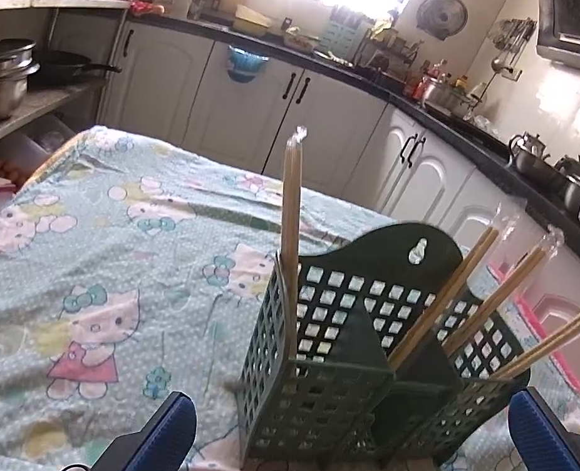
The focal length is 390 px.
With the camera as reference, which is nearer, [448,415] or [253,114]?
[448,415]

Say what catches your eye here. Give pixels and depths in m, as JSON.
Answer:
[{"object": "green holder", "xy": [347, 376], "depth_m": 0.184}, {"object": "tablecloth", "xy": [34, 301], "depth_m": 0.262}]

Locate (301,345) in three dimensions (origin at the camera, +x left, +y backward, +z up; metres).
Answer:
(-0.007, -0.264, -0.077)

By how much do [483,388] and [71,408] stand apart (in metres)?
0.272

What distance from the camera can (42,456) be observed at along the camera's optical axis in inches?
6.66

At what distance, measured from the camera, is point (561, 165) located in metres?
1.057

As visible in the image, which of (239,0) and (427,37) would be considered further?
(427,37)

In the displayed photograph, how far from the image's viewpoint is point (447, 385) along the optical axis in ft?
0.663

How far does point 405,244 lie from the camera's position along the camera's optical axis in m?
0.233

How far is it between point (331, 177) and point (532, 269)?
64.10 inches

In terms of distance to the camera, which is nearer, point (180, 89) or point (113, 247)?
point (113, 247)

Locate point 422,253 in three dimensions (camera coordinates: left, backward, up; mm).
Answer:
(-87, -245, -11)

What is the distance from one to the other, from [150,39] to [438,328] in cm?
166.7

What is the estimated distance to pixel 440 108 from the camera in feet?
4.393

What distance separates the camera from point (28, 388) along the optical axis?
202mm

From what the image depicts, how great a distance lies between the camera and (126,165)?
50.2 centimetres

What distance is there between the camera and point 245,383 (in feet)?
0.809

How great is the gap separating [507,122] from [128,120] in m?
1.787
